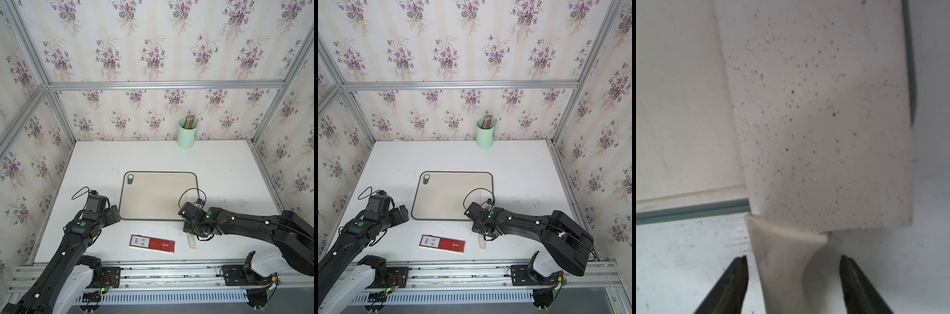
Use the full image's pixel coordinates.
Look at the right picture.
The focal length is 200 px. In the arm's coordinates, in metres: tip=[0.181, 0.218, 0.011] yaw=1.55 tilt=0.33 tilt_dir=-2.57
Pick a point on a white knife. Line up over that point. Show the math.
White knife: at (817, 101)
Where the gripper would land: (788, 269)
Offset right in the image ≈ 0.011 m
Offset up in the image ≈ 0.072 m
Image right, in the arm's axes = (cos(yaw), sin(yaw)) = (cos(1.55), sin(1.55)) = (0.021, 1.000)
Image up, in the arm's axes = (-sin(yaw), cos(yaw)) = (-1.000, 0.021)
Move = offset right · image right + offset up · image up = 0.011 · (0.021, 1.000) + 0.072 · (-1.000, 0.021) = (-0.072, 0.013) m
Goal = tip + move = (0.181, 0.218) + (-0.072, 0.013) = (0.109, 0.231) m
Distance to move = √((-0.072)² + 0.013²) = 0.073 m
Lined up before moving (within 0.02 m)? 0.073 ≥ 0.02, so no
